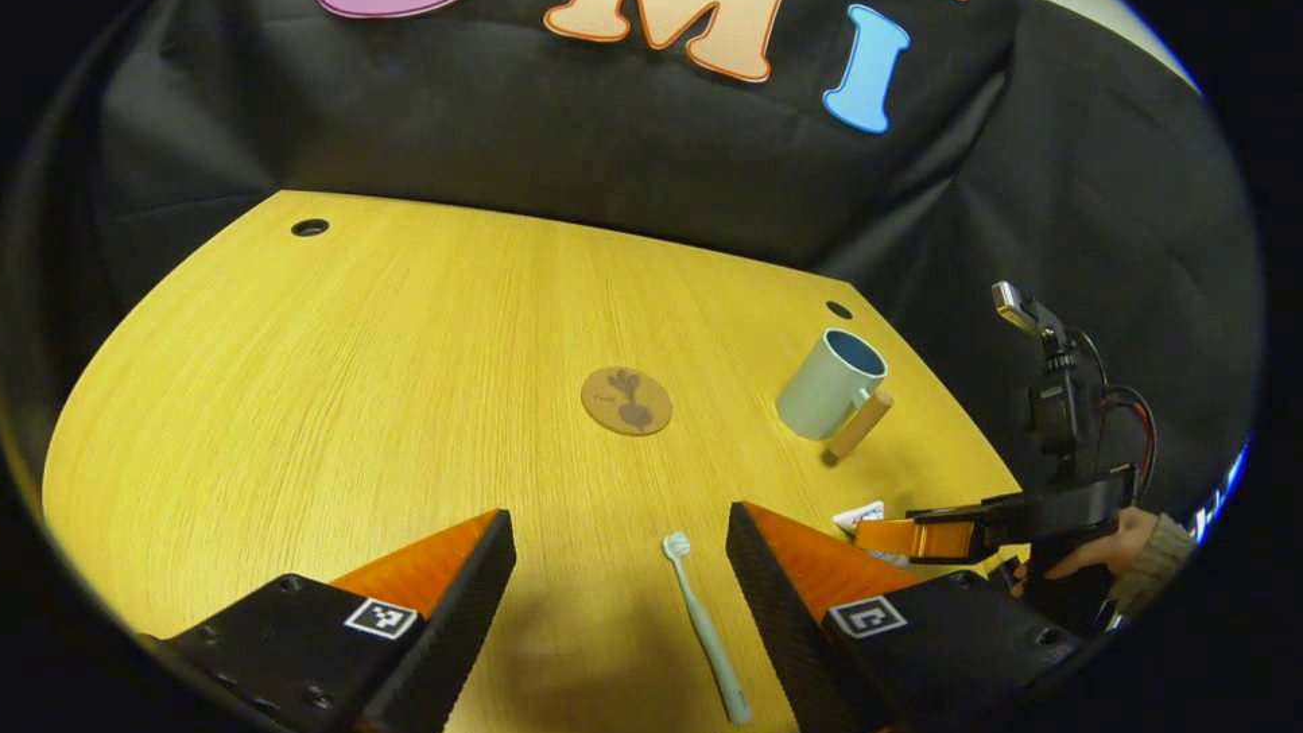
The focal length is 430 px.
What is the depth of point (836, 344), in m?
0.40
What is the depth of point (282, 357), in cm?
28.2
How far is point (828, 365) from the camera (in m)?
0.36
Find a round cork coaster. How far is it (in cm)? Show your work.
Pixel: (628, 400)
Opposite edges: (585, 380), (667, 421)
Size in the image = sqrt((667 - 585)**2 + (421 - 380)**2) = 92 px
True size ~ 8.4 cm
Depth = focal length * true size / size in the image = 430 * 8.4 / 92 = 39.3 cm
